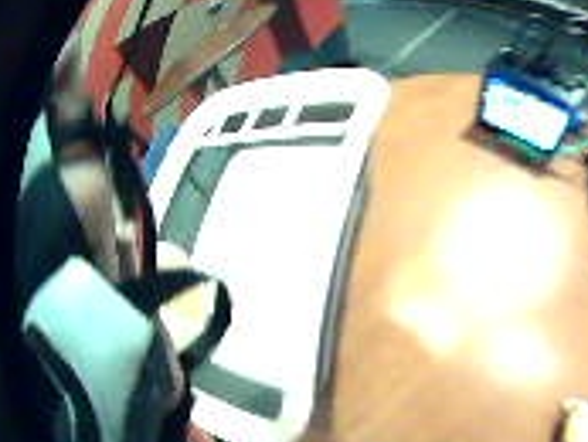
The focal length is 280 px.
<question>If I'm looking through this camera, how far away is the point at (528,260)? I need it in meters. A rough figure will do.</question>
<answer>0.21 meters</answer>
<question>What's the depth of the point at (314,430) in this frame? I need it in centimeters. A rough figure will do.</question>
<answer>26 centimeters</answer>
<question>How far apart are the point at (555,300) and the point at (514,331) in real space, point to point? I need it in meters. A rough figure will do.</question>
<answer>0.06 meters</answer>
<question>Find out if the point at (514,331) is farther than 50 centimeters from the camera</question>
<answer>No</answer>
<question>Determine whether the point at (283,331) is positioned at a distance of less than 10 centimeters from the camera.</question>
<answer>No</answer>
